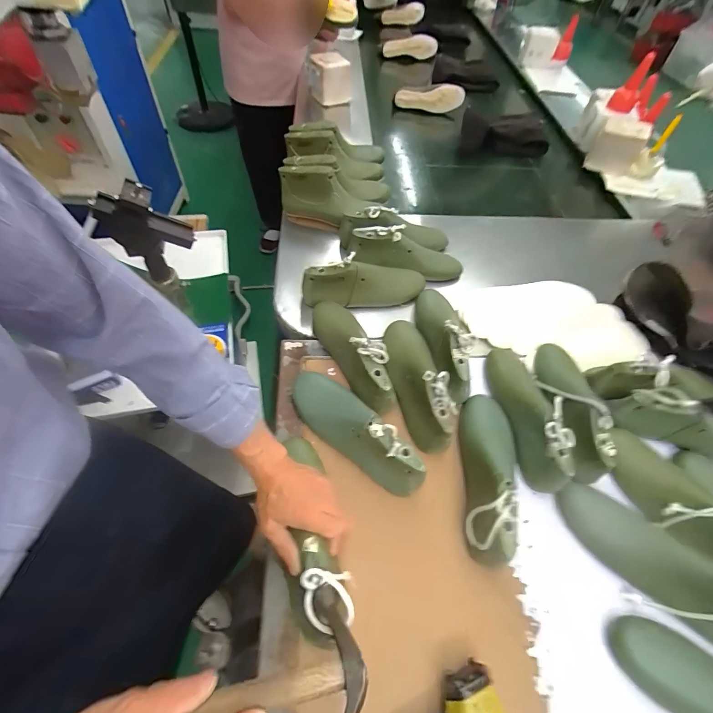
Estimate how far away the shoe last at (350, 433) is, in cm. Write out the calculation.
Edges: (294, 382), (421, 485)
True size ~ 24.7 cm
Size in the image = sqrt((421 - 294)**2 + (485 - 382)**2) = 164 px
Focal length ~ 350 px
Depth = focal length * true size / size in the image = 350 * 24.7 / 164 = 52.7 cm
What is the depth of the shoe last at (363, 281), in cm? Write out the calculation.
Edges: (302, 281), (425, 281)
True size ~ 24.7 cm
Size in the image = 425 - 302 = 123 px
Depth = focal length * true size / size in the image = 350 * 24.7 / 123 = 70.3 cm
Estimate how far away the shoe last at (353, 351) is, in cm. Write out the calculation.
Edges: (321, 302), (391, 407)
True size ~ 22.0 cm
Size in the image = sqrt((391 - 321)**2 + (407 - 302)**2) = 126 px
Depth = focal length * true size / size in the image = 350 * 22.0 / 126 = 61.1 cm
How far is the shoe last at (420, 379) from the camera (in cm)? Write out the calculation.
Edges: (397, 321), (440, 451)
True size ~ 23.0 cm
Size in the image = sqrt((440 - 397)**2 + (451 - 321)**2) = 137 px
Depth = focal length * true size / size in the image = 350 * 23.0 / 137 = 58.8 cm
